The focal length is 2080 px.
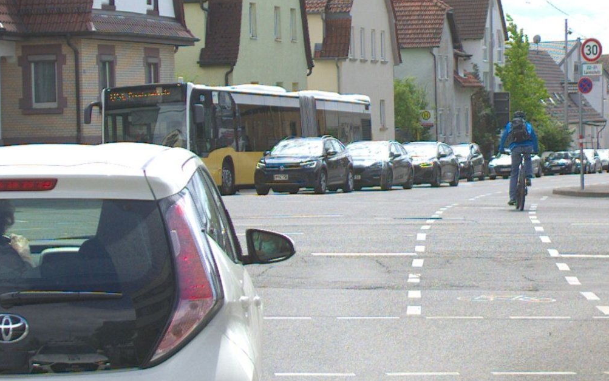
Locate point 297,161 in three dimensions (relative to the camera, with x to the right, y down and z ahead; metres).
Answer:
(-0.17, -0.71, 52.87)

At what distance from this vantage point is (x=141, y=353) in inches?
257

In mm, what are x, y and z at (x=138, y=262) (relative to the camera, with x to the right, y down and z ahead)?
(-527, 226, 6627)

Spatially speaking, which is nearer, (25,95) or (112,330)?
(112,330)

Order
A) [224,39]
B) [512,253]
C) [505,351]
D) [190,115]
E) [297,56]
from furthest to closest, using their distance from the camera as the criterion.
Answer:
[297,56], [224,39], [190,115], [512,253], [505,351]

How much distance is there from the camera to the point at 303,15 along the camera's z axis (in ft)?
261

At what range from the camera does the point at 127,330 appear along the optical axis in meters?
6.50

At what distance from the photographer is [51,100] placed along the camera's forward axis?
201 feet

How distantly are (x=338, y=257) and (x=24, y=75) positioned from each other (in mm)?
38760

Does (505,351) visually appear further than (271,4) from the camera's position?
No

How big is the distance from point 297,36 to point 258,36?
492cm

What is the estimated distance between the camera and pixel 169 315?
650cm

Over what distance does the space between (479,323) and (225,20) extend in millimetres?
57779

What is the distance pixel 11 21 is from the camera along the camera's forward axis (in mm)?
59429

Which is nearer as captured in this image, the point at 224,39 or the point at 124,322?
the point at 124,322

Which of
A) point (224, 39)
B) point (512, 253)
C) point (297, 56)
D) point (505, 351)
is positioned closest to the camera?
point (505, 351)

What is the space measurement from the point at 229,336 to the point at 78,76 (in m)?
54.9

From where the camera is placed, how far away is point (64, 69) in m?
61.4

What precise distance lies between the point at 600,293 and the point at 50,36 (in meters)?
42.0

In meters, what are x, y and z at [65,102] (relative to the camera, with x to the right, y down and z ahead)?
(-7.05, -2.57, 61.32)

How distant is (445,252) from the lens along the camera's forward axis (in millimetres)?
24814

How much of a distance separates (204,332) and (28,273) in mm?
876

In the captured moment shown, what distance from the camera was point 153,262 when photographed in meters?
6.62
